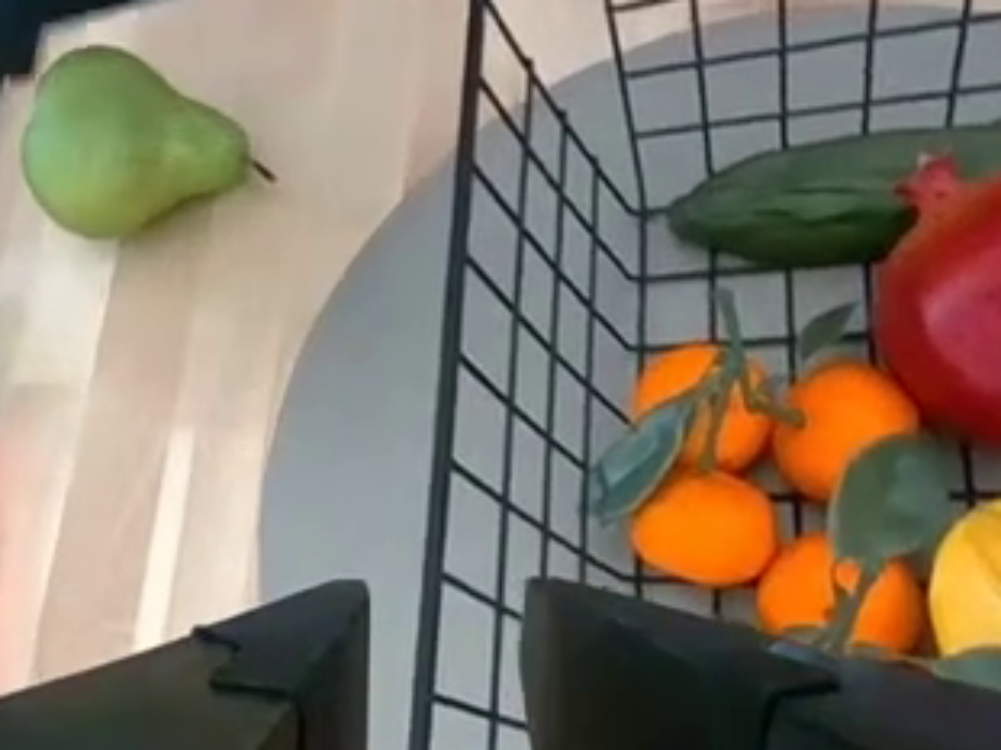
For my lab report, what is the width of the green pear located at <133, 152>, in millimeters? That'd be about 78 mm.
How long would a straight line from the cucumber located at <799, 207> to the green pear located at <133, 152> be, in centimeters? About 27.9 cm.
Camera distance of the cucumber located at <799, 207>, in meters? The depth is 0.364 m.
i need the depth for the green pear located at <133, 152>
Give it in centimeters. The camera is 46.5 cm from the green pear located at <133, 152>.
